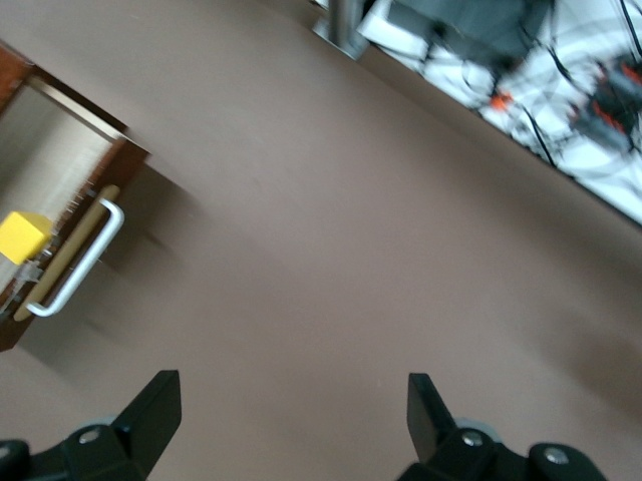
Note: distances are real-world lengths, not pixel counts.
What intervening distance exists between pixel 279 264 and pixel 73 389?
0.388 metres

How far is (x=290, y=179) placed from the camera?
636mm

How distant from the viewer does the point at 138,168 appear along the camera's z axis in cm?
54.3

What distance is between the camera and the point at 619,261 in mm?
625

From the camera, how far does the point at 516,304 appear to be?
0.622 meters

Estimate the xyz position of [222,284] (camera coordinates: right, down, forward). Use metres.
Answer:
(-0.164, 0.068, 0.628)

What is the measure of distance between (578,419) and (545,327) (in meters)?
0.154

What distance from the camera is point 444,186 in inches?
24.94

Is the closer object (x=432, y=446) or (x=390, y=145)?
(x=432, y=446)

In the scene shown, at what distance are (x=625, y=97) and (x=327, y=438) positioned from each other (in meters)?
0.727

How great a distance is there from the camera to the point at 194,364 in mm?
621

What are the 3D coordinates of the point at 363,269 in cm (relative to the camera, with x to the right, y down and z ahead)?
(6.5, 4.4, 62.7)

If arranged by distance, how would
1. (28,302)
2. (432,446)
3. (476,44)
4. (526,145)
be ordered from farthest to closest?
(526,145), (476,44), (28,302), (432,446)

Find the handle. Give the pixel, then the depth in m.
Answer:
(84,267), 0.480 m

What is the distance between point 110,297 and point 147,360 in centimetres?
11.9

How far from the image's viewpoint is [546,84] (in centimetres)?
63.7

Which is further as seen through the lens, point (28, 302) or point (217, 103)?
point (217, 103)

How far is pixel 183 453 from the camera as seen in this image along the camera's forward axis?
61.4 cm
